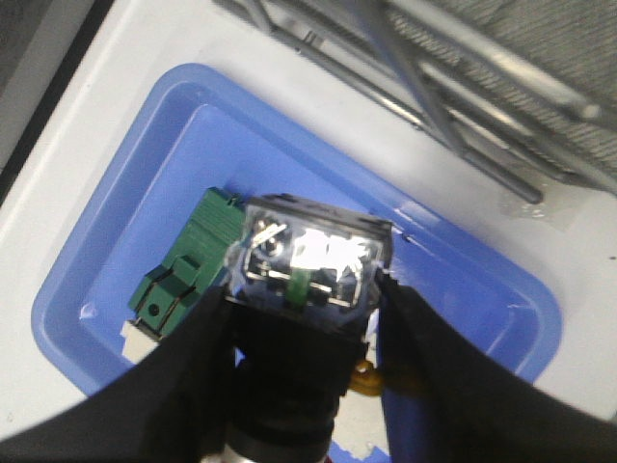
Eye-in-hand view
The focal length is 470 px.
the surface at (522, 201) distance from lens (cm) ... 31.4
the surface at (277, 239) z distance from camera (cm) ... 11.3
the surface at (505, 268) camera depth (cm) ... 28.9
farther item, the surface at (521, 284) vs the surface at (399, 258) ... surface at (399, 258)
the surface at (377, 116) depth from viewpoint (cm) ... 34.3
3D dist the surface at (428, 153) to the surface at (505, 268) (cm) ... 9.4
